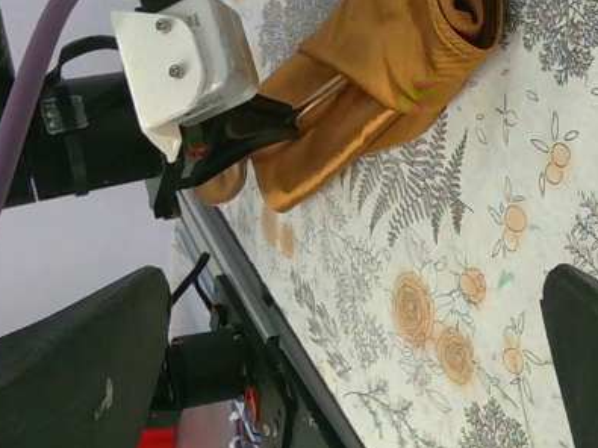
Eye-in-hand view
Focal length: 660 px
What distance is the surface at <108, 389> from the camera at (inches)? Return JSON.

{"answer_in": 4.6}

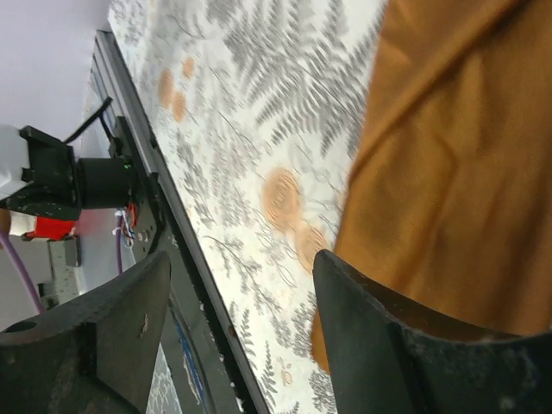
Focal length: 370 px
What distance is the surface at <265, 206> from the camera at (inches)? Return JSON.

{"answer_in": 10.0}

